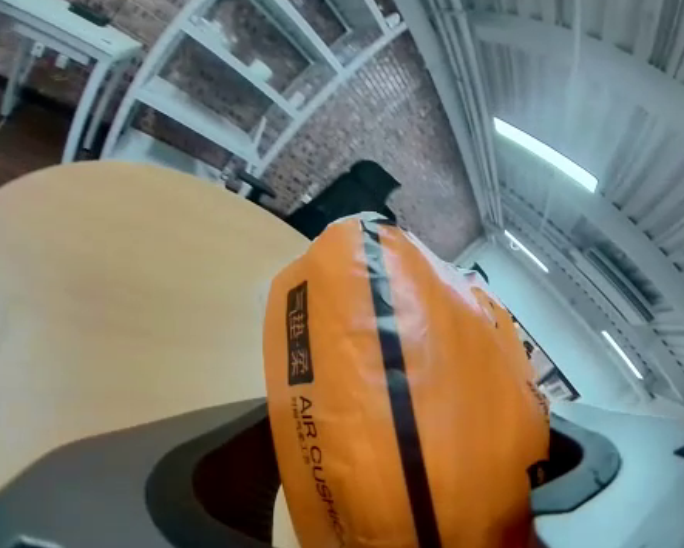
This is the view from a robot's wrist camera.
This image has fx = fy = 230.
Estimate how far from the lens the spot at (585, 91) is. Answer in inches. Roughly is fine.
37 in
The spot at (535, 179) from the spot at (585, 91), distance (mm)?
1940 mm
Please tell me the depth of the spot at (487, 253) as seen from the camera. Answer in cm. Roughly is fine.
501 cm
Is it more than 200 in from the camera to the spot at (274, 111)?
no
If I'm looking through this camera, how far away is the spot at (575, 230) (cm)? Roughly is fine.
246 cm
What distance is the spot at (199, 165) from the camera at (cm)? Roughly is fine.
181 cm
